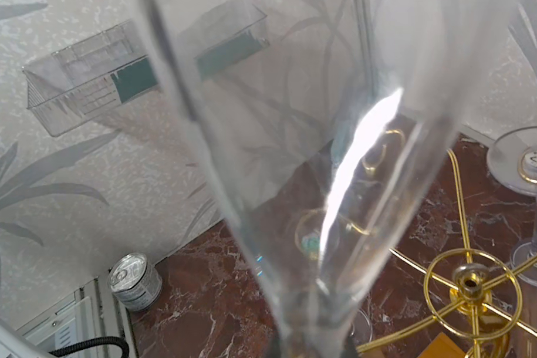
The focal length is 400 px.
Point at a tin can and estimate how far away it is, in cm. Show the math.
Location: (134, 277)
Edges: (117, 262), (153, 301)
Apparent size = √((153 - 117)² + (301 - 262)²) = 53 px
Real size ≈ 9.5 cm
Depth = focal length × real size / apparent size = 400 × 9.5 / 53 = 71.7 cm
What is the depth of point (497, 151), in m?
0.307
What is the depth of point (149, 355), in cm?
64.4
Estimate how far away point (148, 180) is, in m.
0.792
